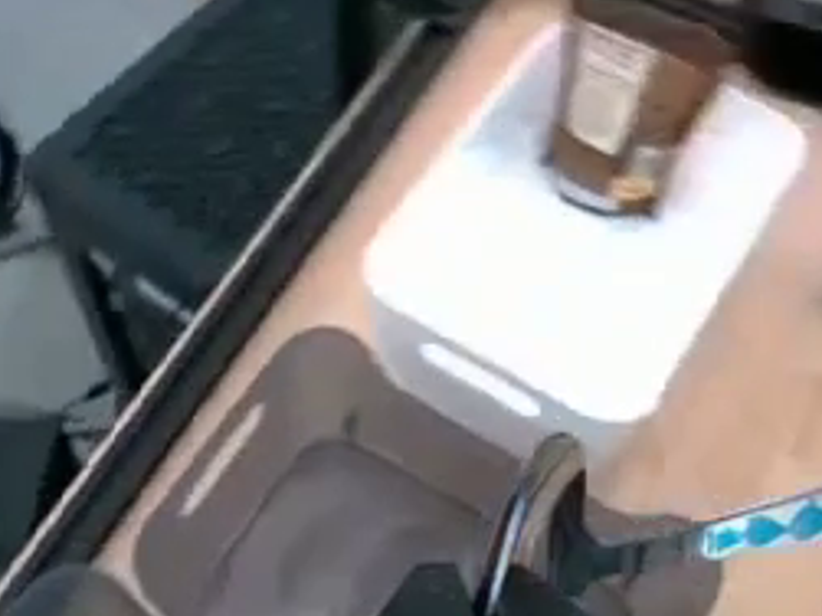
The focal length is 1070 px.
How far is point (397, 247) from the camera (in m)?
0.46
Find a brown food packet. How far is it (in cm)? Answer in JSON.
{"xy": [646, 60], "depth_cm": 48.1}
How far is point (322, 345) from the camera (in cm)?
44.3
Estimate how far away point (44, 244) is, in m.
1.59
